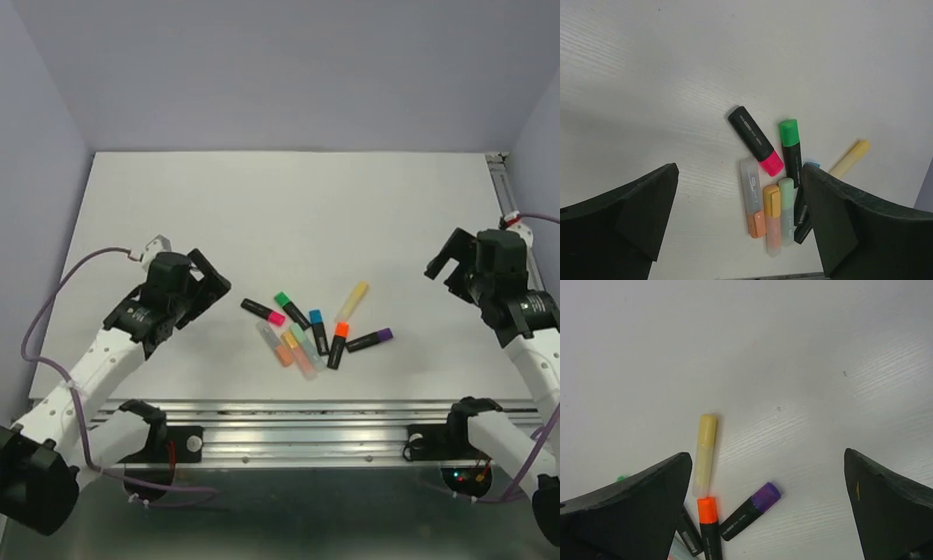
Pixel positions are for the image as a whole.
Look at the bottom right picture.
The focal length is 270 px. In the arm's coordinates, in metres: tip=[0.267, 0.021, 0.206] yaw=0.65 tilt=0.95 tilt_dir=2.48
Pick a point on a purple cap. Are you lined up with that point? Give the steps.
Purple cap: at (767, 493)
Going straight down, the gripper lands at: (824, 442)
Error right in the picture ≈ -0.069 m
Error up in the picture ≈ -0.063 m
Picture right, in the arm's axes = (cos(yaw), sin(yaw)) = (cos(0.65), sin(0.65)) = (0.796, 0.605)
Picture up, in the arm's axes = (-sin(yaw), cos(yaw)) = (-0.605, 0.796)
Move = error right × picture right + error up × picture up = -0.069 × (0.796, 0.605) + (-0.063) × (-0.605, 0.796) = (-0.017, -0.092) m
Target = tip + move = (0.267, 0.021) + (-0.017, -0.092) = (0.250, -0.071) m
Length of the move = √((-0.017)² + (-0.092)²) = 0.094 m
Lined up (within 0.02 m)? 0.094 ≥ 0.02, so no
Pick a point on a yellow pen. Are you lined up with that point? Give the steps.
Yellow pen: at (705, 444)
Going straight down, the gripper lands at: (824, 442)
Error right in the picture ≈ -0.157 m
Error up in the picture ≈ -0.003 m
Picture right, in the arm's axes = (cos(yaw), sin(yaw)) = (cos(0.65), sin(0.65)) = (0.796, 0.605)
Picture up, in the arm's axes = (-sin(yaw), cos(yaw)) = (-0.605, 0.796)
Move = error right × picture right + error up × picture up = -0.157 × (0.796, 0.605) + (-0.003) × (-0.605, 0.796) = (-0.123, -0.097) m
Target = tip + move = (0.267, 0.021) + (-0.123, -0.097) = (0.144, -0.076) m
Length of the move = √((-0.123)² + (-0.097)²) = 0.157 m
Lined up (within 0.02 m)? 0.157 ≥ 0.02, so no
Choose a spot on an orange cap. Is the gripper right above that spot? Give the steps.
Orange cap: at (707, 509)
Going straight down, the gripper lands at: (824, 442)
Error right in the picture ≈ -0.159 m
Error up in the picture ≈ -0.092 m
Picture right, in the arm's axes = (cos(yaw), sin(yaw)) = (cos(0.65), sin(0.65)) = (0.796, 0.605)
Picture up, in the arm's axes = (-sin(yaw), cos(yaw)) = (-0.605, 0.796)
Move = error right × picture right + error up × picture up = -0.159 × (0.796, 0.605) + (-0.092) × (-0.605, 0.796) = (-0.071, -0.169) m
Target = tip + move = (0.267, 0.021) + (-0.071, -0.169) = (0.196, -0.148) m
Length of the move = √((-0.071)² + (-0.169)²) = 0.183 m
Lined up (within 0.02 m)? 0.183 ≥ 0.02, so no
